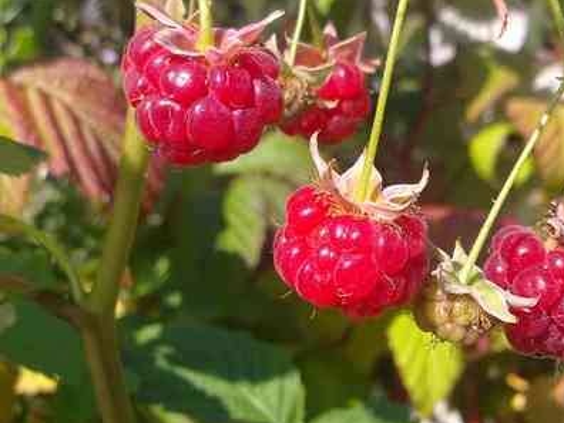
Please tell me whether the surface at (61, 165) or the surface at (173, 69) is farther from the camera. the surface at (61, 165)
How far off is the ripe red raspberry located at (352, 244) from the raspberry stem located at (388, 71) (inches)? 0.8 inches
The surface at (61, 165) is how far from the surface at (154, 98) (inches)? 3.3 inches
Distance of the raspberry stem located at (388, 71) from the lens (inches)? 7.2 inches
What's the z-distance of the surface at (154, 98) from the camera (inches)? 7.4 inches
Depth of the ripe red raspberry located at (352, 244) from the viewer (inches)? 7.2 inches
